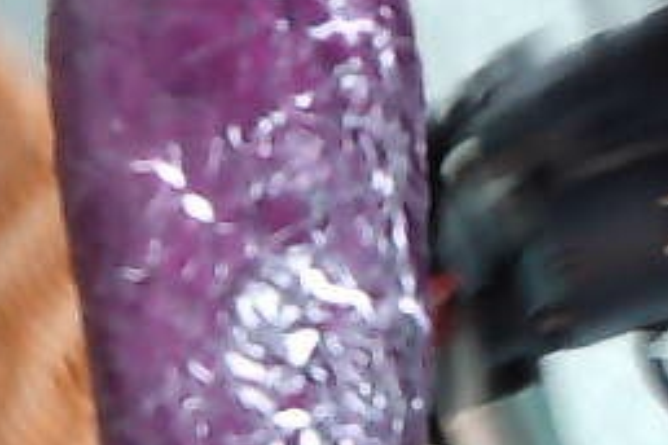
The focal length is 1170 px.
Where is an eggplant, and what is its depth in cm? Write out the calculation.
Pixel: (236, 335)
Edges: (98, 418), (429, 394)
Size in the image = √((429 - 98)² + (418 - 394)²) = 332 px
True size ≈ 2.8 cm
Depth = focal length · true size / size in the image = 1170 · 2.8 / 332 = 9.9 cm
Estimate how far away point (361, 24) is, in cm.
9.3
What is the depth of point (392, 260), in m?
0.097
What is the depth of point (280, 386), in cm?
9.4
